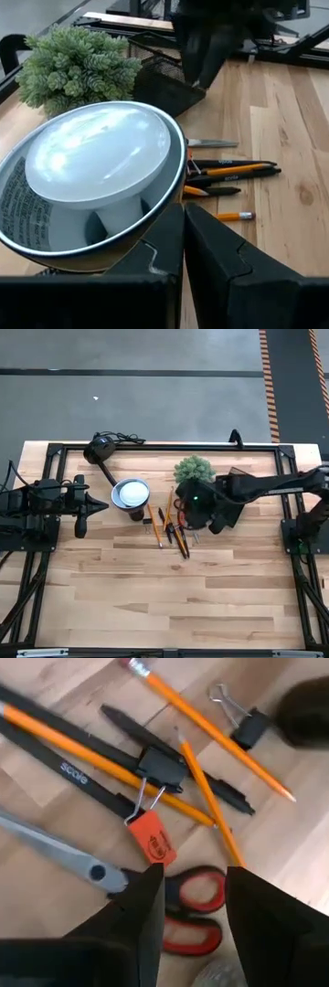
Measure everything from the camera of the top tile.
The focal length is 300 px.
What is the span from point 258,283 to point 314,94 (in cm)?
61.9

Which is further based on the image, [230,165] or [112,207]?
[230,165]

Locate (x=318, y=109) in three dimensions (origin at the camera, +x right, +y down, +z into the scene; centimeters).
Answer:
(27.9, -10.0, 53.7)

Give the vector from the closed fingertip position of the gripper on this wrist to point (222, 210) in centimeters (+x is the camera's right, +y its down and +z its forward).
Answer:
(5.9, 3.5, 24.1)

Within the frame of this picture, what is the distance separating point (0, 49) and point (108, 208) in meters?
0.554

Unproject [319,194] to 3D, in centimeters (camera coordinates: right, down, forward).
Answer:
(20.0, 3.8, 38.2)

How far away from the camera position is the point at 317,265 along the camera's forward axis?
306 millimetres

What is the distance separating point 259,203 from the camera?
36.3 centimetres

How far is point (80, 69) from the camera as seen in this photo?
0.350m

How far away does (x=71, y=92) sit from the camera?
33.5 cm

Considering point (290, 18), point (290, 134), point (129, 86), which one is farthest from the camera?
point (290, 134)

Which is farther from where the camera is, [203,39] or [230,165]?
[230,165]

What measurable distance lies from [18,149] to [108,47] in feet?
0.701

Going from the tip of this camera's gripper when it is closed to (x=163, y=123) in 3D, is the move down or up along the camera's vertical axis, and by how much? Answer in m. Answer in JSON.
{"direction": "up", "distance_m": 0.047}

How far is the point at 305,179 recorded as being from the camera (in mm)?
399

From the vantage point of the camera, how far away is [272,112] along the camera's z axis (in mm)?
516

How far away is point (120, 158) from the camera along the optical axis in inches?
6.77

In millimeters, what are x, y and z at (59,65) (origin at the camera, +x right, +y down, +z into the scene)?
(-121, -114, 341)

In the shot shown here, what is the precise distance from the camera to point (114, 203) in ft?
0.549

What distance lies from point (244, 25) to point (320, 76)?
424 mm

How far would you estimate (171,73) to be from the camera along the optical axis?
1.577ft

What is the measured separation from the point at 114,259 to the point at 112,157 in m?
0.057

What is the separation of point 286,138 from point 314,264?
8.56 inches

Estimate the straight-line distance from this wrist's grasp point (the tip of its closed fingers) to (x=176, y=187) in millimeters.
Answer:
49

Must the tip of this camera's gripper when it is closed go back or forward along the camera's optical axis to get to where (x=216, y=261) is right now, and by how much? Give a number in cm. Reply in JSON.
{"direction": "back", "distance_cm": 4.5}

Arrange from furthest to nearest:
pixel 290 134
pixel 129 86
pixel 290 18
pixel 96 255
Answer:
pixel 290 134 → pixel 129 86 → pixel 290 18 → pixel 96 255

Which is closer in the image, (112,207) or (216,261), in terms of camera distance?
(216,261)
